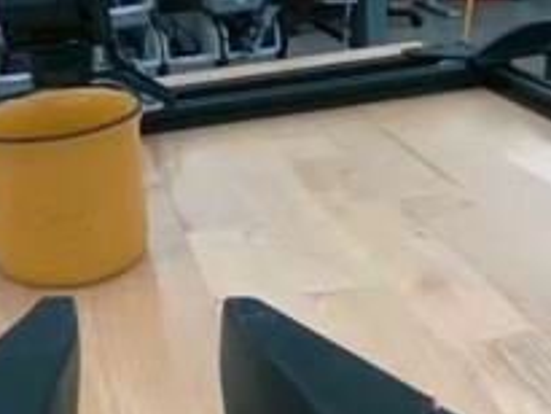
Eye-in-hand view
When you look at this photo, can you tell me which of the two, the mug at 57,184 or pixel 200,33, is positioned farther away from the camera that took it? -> pixel 200,33
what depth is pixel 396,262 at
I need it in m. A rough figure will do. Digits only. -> 0.51
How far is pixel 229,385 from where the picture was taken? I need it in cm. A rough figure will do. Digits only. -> 10
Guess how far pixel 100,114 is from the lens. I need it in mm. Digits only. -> 533
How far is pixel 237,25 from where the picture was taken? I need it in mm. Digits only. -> 2390
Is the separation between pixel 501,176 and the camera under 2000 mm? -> Yes.
